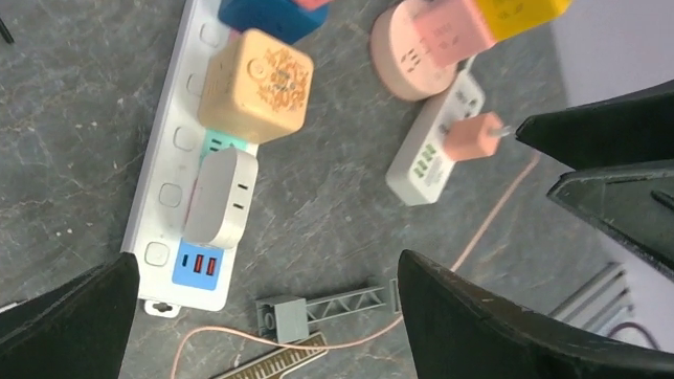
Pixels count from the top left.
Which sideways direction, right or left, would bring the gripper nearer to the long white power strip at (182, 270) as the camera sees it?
left
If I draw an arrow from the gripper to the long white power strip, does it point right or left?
left
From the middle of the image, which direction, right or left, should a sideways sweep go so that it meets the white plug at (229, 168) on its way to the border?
left
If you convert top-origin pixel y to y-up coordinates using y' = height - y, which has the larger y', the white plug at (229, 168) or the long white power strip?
the white plug
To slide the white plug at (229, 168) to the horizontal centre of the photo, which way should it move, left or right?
right
